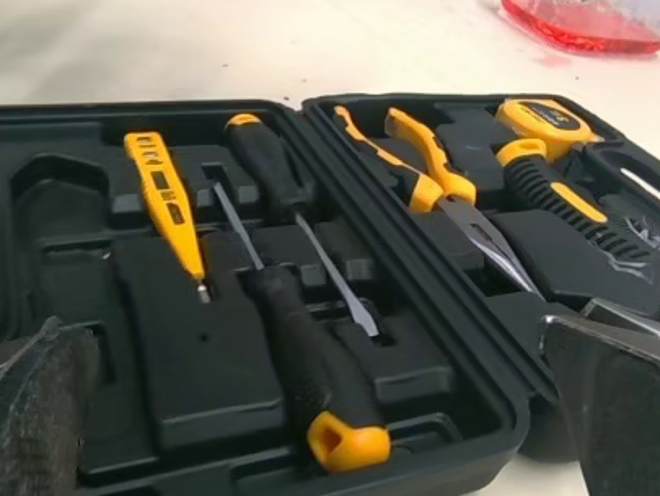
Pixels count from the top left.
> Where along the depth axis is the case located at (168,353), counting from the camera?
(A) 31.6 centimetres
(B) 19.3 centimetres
B
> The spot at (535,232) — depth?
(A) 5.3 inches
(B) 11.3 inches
B
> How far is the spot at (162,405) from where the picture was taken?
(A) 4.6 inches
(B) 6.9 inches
B
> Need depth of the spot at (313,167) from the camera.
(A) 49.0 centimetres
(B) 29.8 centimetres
B
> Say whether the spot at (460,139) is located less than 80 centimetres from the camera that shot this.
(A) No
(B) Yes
B
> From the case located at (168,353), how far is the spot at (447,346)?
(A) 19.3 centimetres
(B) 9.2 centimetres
B
